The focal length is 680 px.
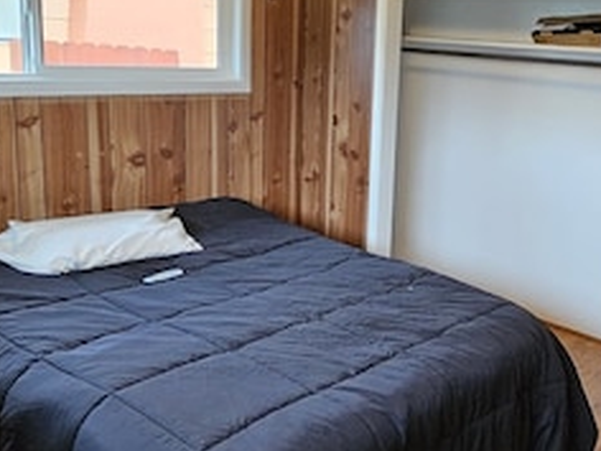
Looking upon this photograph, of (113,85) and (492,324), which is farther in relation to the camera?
(113,85)

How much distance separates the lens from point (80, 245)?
8.75ft

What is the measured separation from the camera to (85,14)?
3095 mm

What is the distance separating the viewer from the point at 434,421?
1778 millimetres

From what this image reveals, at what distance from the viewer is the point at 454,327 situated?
209cm

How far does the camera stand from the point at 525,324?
7.05 feet

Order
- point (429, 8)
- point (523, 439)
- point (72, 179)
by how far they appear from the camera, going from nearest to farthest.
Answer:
point (523, 439)
point (72, 179)
point (429, 8)

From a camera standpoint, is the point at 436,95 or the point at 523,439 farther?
the point at 436,95

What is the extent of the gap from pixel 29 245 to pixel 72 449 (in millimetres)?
1123

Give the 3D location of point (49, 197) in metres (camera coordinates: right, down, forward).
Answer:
(-1.01, -0.13, 3.09)

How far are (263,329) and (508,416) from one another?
30.6 inches

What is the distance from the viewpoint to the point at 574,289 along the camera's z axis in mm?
3498

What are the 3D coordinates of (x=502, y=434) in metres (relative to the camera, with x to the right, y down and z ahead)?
(0.61, 0.62, 1.98)

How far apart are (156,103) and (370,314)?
64.4 inches

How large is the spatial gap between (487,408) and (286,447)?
26.8 inches

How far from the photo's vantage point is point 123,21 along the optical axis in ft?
10.6

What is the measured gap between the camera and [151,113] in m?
3.28

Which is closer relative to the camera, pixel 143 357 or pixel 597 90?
pixel 143 357

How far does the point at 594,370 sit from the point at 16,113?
2.80 m

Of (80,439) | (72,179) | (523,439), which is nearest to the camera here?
(80,439)

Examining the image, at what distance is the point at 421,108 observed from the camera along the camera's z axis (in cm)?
395

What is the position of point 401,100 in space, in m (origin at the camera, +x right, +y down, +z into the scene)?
(0.62, -0.75, 4.00)

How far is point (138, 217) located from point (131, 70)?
0.74m
